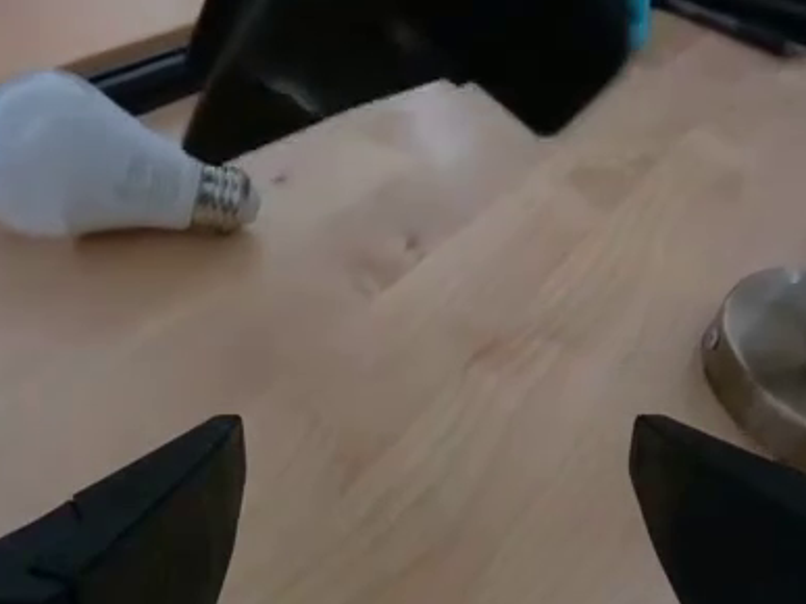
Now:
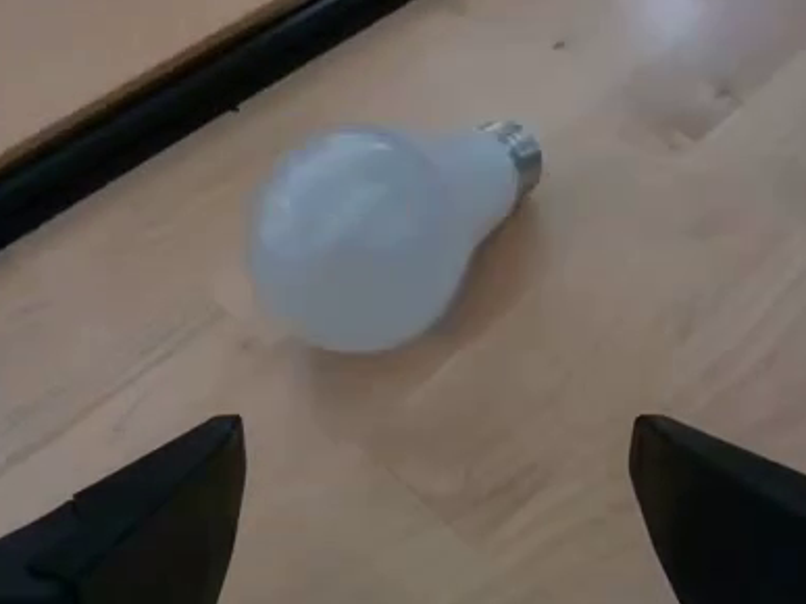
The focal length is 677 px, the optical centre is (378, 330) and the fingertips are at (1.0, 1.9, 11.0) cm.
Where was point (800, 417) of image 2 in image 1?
[438, 562]
